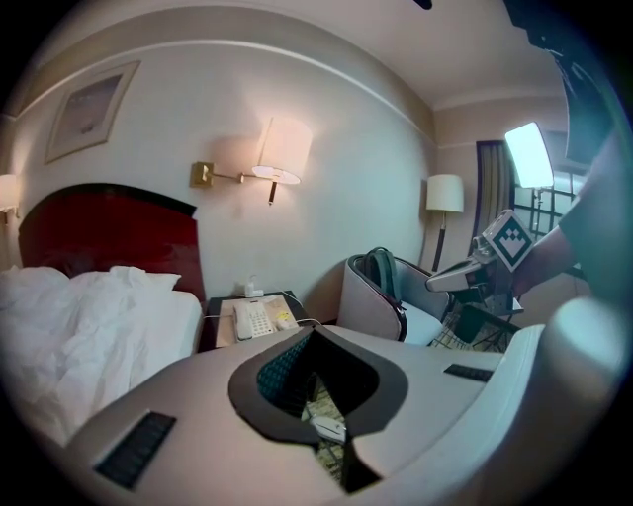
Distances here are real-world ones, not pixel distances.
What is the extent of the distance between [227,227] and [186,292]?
44.0 centimetres

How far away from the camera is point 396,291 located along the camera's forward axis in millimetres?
1019

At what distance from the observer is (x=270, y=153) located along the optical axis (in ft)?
1.835

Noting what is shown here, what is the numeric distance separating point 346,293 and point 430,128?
2.433 m

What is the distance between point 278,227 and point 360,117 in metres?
1.091

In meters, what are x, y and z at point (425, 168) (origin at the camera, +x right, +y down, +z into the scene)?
(1.393, -1.005, 1.471)

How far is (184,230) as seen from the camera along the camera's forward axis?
0.629 meters

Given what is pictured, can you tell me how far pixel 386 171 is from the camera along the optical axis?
3.813ft

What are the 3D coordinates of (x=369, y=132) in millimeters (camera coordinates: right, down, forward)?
(456, -951, 1000)

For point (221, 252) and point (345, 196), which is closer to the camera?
point (221, 252)

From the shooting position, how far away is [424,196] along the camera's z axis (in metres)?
1.555

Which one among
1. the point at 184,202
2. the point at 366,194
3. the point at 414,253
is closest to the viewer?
the point at 184,202

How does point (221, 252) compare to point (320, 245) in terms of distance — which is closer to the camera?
point (221, 252)

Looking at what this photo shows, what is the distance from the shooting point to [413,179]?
4.532 ft

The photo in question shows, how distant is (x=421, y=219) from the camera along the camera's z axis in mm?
1616

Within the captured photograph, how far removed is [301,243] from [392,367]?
918 mm

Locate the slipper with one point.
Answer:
(328, 427)

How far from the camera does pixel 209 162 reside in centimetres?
61.4
